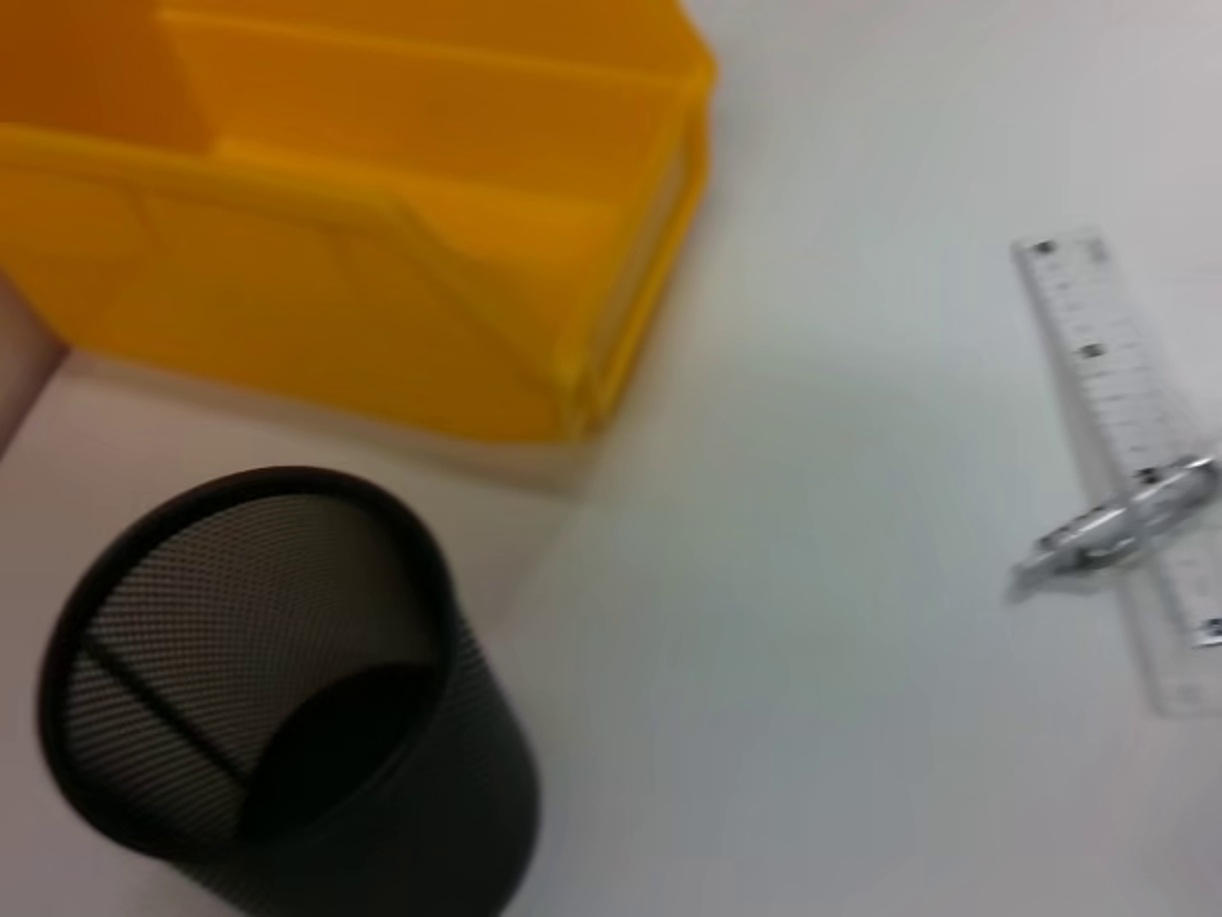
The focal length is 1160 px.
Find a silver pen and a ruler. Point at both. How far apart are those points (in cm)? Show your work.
Silver pen: pixel (1104, 535), depth ≈ 32.3 cm
Ruler: pixel (1072, 272), depth ≈ 38.4 cm
Difference in the image plane ≈ 8.4 cm
Depth difference = 38.4 − 32.3 = 6.1 cm
Distance = √(difference in the image plane² + depth difference²) = √(8.4² + 6.1²) = 10.4 cm
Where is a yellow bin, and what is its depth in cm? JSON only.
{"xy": [409, 211], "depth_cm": 28.1}
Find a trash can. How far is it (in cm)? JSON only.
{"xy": [273, 711], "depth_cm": 31.6}
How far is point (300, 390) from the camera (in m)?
0.388
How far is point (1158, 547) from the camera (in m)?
0.320
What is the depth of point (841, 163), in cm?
43.3
